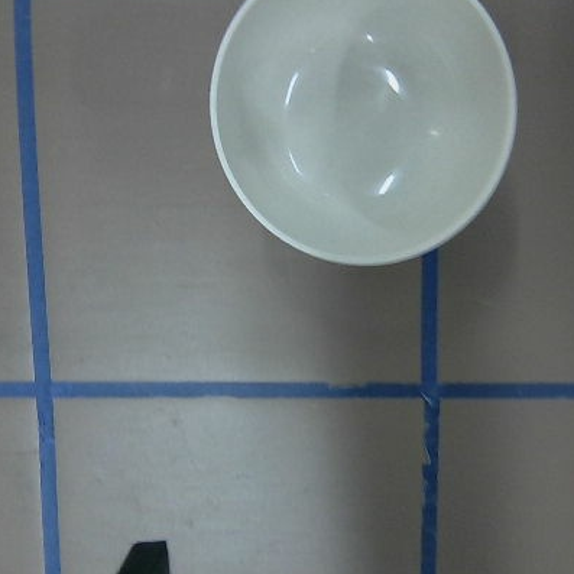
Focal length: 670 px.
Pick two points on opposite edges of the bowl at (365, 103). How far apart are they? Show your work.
Physical size: about 15.6 cm
Edge pixels: (210, 113), (515, 113)
Size in pixels = 515 - 210 = 305 px
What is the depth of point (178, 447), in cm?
42.1
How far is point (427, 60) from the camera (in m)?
0.385
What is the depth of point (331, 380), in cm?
41.8
